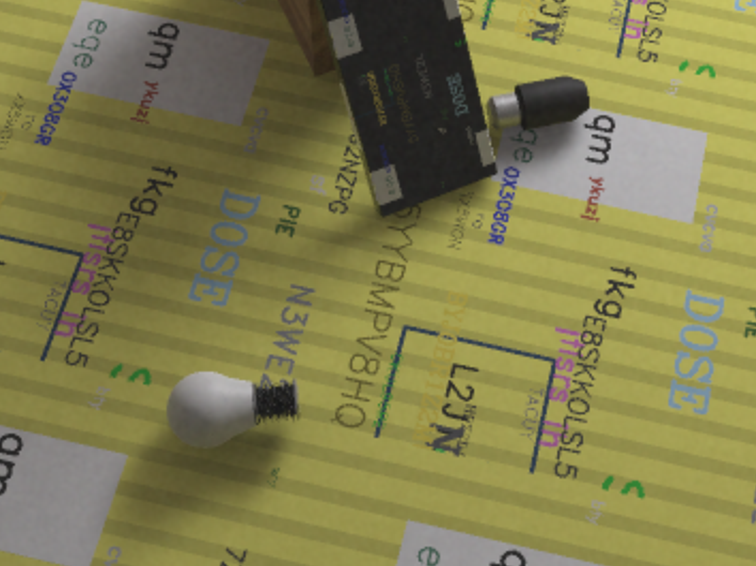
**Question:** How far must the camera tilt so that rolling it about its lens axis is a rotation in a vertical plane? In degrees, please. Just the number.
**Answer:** 65

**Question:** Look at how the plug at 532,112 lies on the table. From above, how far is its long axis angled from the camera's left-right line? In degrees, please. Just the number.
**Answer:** 13

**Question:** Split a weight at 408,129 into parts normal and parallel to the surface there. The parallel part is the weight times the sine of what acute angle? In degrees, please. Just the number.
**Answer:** 53

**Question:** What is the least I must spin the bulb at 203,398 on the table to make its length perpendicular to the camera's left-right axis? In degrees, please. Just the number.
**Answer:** 85

